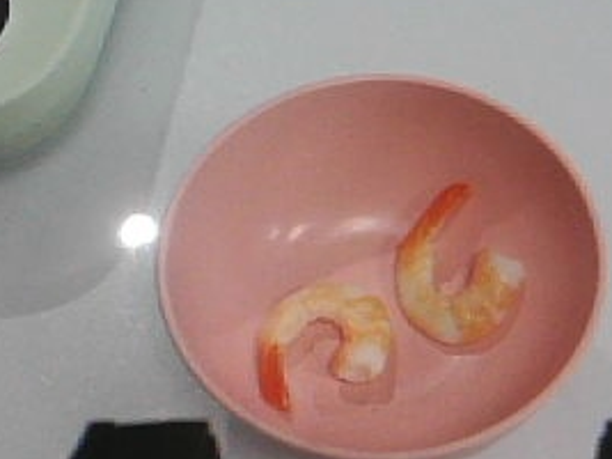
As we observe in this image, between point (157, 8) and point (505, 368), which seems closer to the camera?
point (505, 368)

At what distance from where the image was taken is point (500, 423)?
0.968ft

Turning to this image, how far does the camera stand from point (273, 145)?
1.187 ft

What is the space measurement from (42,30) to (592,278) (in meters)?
0.198

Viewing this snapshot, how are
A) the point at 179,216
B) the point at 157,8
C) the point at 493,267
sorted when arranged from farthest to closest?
1. the point at 157,8
2. the point at 493,267
3. the point at 179,216

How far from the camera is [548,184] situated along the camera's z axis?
1.133 ft

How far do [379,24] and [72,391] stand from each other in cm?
18.7

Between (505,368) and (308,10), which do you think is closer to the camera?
(505,368)

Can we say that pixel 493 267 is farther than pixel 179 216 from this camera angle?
Yes

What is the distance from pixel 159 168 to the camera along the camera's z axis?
41.9 cm

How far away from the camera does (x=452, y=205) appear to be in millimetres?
375

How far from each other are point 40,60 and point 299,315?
11.9 centimetres

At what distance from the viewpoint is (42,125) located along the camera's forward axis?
38.9 centimetres

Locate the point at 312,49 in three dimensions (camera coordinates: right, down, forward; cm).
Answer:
(0.3, -7.1, 44.5)

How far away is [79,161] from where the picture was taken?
0.422 metres

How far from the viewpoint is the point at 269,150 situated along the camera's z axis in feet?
1.185

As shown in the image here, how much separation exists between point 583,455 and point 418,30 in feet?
0.607

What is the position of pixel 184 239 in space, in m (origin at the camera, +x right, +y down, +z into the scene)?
(-0.036, 0.003, 0.342)

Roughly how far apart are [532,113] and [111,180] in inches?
6.27

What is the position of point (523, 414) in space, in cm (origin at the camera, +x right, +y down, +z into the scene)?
(5.7, 4.9, 29.3)

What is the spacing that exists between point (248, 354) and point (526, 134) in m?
0.112

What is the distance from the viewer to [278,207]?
1.220 feet

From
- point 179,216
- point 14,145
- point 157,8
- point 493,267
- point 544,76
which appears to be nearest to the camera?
point 179,216
